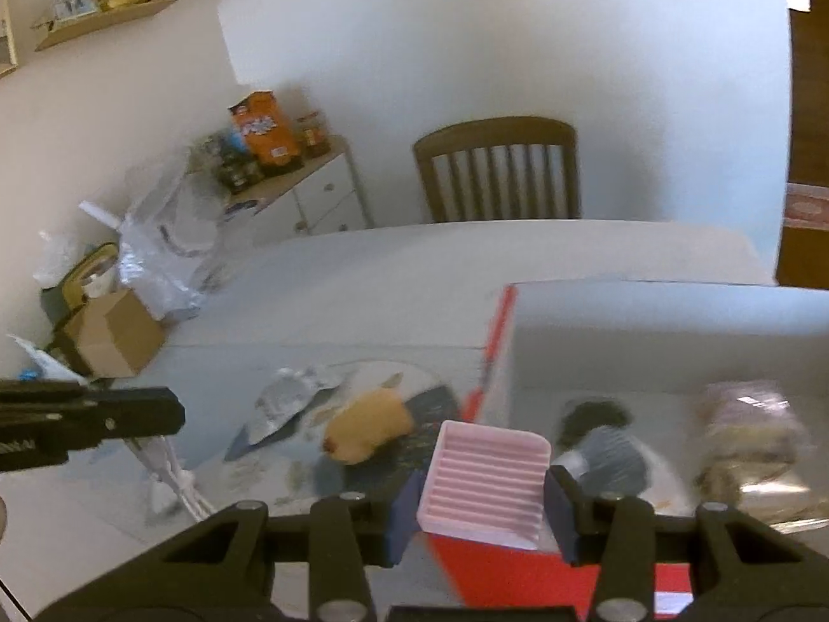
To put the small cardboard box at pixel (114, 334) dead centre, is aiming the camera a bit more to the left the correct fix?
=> Yes
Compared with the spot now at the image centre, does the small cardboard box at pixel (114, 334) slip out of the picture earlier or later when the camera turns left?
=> Later
